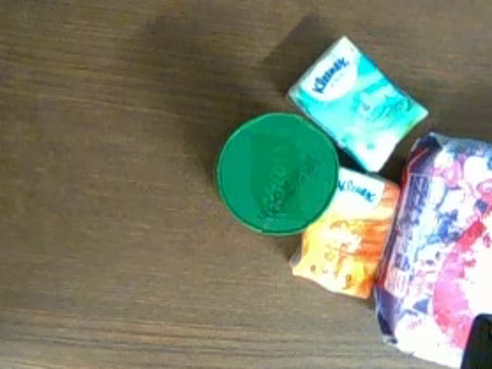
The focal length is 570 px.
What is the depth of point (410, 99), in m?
0.360
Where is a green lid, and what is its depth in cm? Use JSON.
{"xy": [279, 166], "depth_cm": 31.0}
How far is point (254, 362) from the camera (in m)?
0.392
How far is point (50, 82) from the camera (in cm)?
40.0
